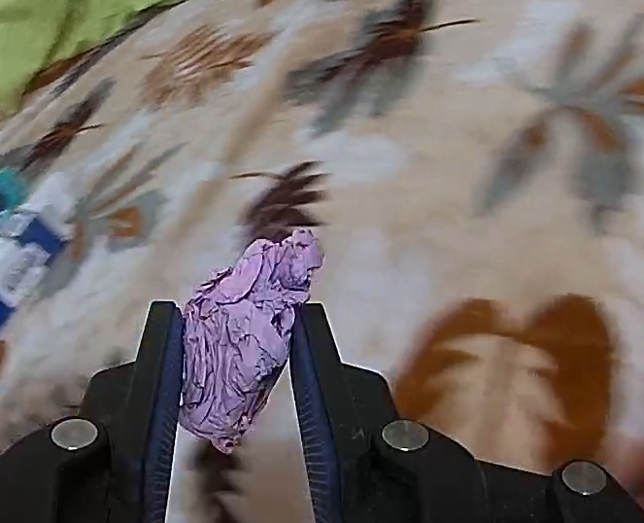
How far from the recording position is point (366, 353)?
26.8 cm

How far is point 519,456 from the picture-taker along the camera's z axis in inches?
8.84

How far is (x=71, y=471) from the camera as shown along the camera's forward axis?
0.077m

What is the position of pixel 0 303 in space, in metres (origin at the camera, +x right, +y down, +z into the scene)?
(-0.235, 0.038, 0.397)

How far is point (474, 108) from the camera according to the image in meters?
0.339

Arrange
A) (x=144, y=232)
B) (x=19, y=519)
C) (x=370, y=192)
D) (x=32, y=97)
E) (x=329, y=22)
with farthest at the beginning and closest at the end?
(x=32, y=97)
(x=329, y=22)
(x=144, y=232)
(x=370, y=192)
(x=19, y=519)

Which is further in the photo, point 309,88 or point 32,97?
point 32,97

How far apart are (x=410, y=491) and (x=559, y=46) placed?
33.5cm

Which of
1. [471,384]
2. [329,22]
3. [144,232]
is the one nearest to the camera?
[471,384]

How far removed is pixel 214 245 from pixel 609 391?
0.239 metres

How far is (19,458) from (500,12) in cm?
41.4

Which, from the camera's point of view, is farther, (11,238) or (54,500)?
(11,238)

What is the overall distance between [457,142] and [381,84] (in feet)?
0.301

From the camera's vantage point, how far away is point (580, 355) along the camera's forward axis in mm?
233

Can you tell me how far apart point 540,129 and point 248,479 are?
0.231m

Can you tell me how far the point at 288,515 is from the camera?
241 mm

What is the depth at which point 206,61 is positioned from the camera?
0.524 meters

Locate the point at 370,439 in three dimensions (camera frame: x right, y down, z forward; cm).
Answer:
(0.8, 2.8, 9.2)

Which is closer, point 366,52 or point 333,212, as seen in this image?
point 333,212

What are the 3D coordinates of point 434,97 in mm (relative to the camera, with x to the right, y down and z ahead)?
(73, -100, 361)

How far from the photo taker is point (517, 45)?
359mm

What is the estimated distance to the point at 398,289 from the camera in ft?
0.922

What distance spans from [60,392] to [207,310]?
0.822 ft
